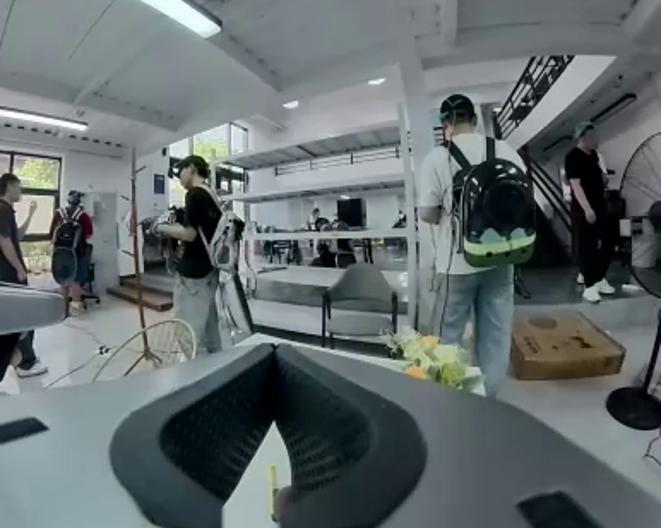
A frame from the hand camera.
* **pixel 497,347 distance from viewpoint (metres):** 1.31
* **pixel 425,302 distance from viewpoint (metres):** 2.20
* **pixel 141,98 → pixel 346,138 length (metres):** 2.81
* **pixel 185,167 distance from pixel 196,95 (metres):** 2.17
* **pixel 459,299 to pixel 425,302 dist (metres):** 0.96
